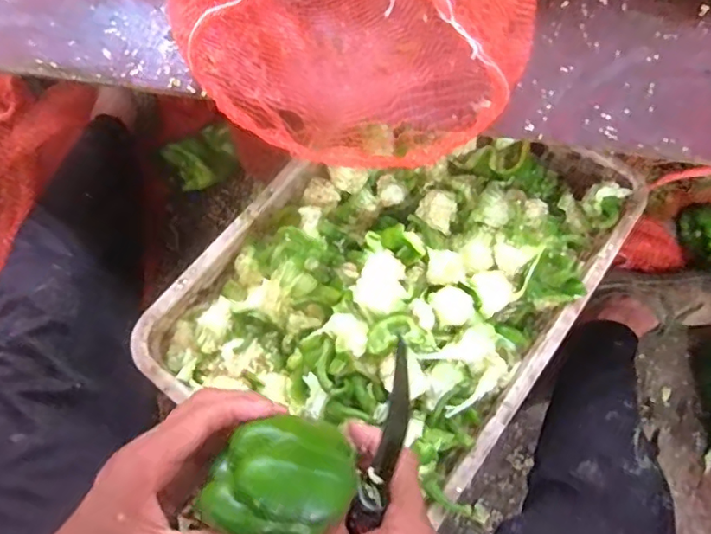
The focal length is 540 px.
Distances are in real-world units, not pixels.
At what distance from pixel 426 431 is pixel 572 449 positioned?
183 millimetres

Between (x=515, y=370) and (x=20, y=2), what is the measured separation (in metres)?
0.699

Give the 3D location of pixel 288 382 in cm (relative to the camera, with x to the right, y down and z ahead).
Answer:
(-6.6, 11.4, 54.8)

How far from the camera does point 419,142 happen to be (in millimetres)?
569

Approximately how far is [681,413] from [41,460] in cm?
84.5

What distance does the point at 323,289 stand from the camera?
59.2 centimetres

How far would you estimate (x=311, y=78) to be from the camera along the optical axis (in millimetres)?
579

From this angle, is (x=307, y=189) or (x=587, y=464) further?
(x=307, y=189)

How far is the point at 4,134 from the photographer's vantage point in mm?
858

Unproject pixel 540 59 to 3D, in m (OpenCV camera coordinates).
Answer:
(0.208, -0.234, 0.589)

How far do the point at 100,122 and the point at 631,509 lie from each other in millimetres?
859

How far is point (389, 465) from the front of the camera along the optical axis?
351mm

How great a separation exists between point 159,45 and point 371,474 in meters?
0.495

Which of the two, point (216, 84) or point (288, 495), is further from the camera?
point (216, 84)

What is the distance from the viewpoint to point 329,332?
0.527 m

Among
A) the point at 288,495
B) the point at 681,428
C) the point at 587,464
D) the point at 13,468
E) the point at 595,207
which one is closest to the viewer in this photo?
the point at 288,495

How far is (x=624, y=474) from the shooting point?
0.553 metres

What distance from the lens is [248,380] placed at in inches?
22.20

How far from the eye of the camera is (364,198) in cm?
66.7

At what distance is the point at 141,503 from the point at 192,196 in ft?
2.221

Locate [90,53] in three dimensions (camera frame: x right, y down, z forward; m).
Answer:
(-0.287, -0.233, 0.584)

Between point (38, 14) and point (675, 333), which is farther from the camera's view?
point (675, 333)

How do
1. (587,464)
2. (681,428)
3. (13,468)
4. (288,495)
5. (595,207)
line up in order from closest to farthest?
(288,495)
(13,468)
(587,464)
(595,207)
(681,428)
